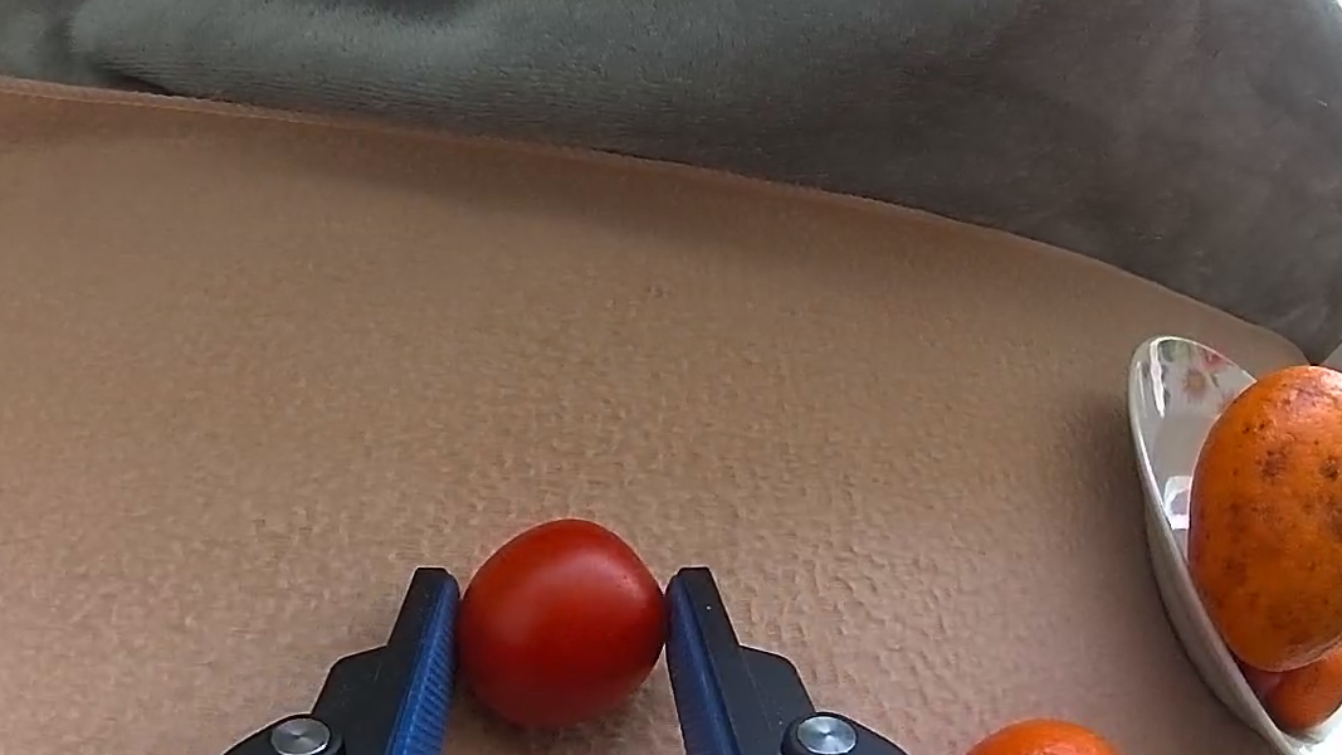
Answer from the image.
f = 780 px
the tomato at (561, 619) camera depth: 106 millimetres.
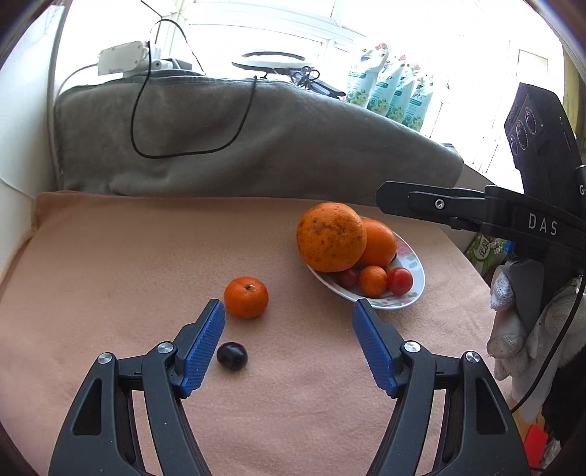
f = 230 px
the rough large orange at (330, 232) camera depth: 207 millimetres.
